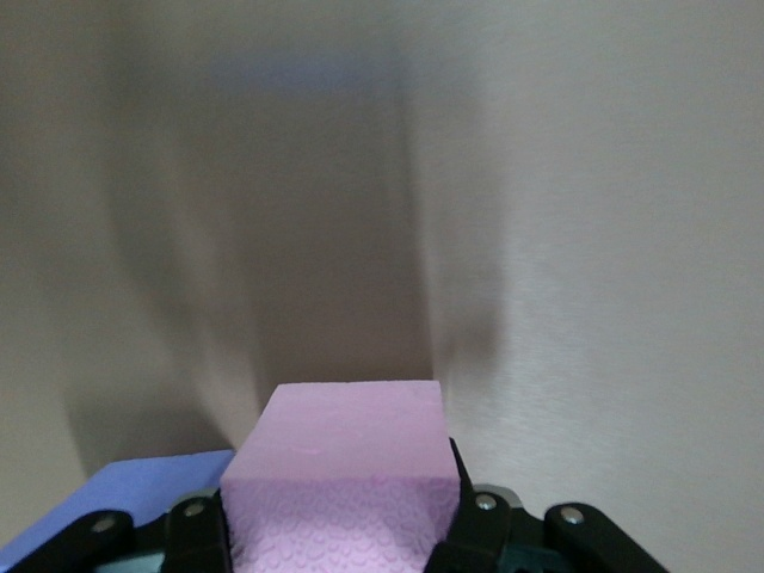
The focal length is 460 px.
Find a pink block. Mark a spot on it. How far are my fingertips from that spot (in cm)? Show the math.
Where the fingertips would meet: at (354, 456), depth ≈ 16.4 cm
Pink block: at (340, 482), depth ≈ 10.3 cm
Forward = object depth − fingertip depth = 10.3 − 16.4 = -6.1 cm
Right of the fingertips ≈ 0.1 cm
Down from the fingertips ≈ -1.6 cm
Total distance = √(forward² + right² + down²) = √((-6.1)² + 0.1² + (-1.6)²) = 6.3 cm
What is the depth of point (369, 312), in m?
0.17
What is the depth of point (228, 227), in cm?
17.3
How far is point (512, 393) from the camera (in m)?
0.18
